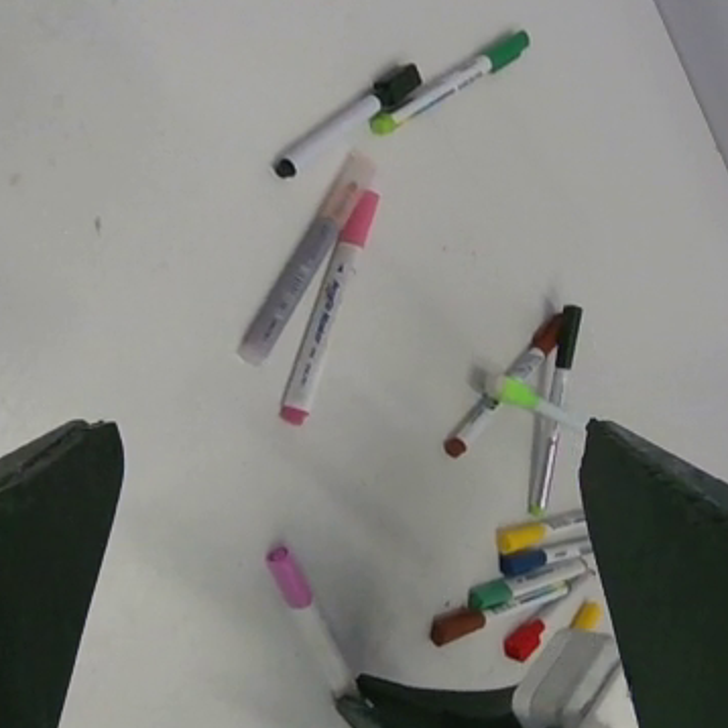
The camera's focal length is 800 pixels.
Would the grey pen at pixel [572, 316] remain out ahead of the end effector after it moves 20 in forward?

no

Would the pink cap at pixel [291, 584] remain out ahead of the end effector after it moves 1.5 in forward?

yes

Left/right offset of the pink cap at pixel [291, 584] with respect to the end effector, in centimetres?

left by 2.7

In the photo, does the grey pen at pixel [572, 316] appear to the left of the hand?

no

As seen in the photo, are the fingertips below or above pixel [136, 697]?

above

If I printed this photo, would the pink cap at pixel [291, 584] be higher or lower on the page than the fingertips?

lower

